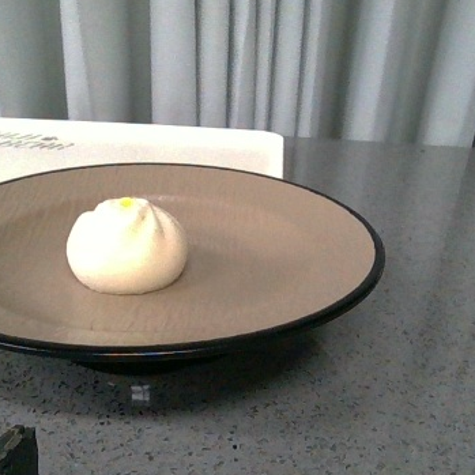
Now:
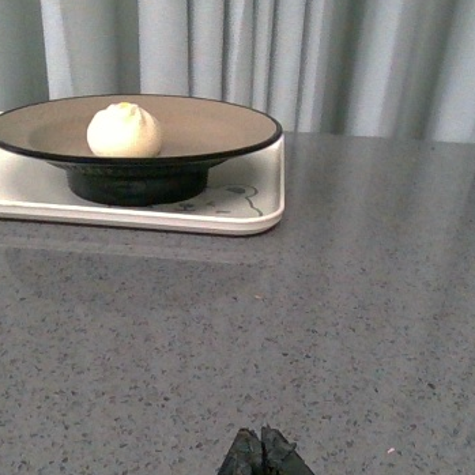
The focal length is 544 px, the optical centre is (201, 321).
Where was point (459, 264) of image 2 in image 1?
[437, 245]
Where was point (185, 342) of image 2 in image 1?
hidden
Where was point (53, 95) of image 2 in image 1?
[71, 103]
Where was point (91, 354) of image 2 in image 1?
hidden
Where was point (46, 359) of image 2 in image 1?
hidden
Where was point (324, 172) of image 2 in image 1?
[321, 170]
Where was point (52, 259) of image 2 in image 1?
hidden
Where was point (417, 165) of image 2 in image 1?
[407, 164]
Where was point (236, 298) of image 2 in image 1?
hidden
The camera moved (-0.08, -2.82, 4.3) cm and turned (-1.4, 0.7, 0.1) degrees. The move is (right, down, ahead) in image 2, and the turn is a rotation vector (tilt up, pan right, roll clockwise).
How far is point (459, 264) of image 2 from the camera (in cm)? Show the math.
Match in image 1: (437, 245)
Lens distortion: small
With the camera's turn undone = (437, 245) rotated by (1.4, -0.7, -0.1) degrees = (430, 231)
Parallax in y = 231 − 264 = -33 px
Pixels from centre = 231 − 321 = -90 px
Depth = (focal length × move down − pixels from centre × move ahead) / parallax = (544 × (-2.82) − (-90) × 4.3) / (-33) = (-1534.08 − (-387)) / (-33) = -1147.08 / (-33) = 34.8 cm
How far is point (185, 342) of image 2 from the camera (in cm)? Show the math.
Match in image 1: hidden, so can't triangulate
Depth ≈ 26.4 cm
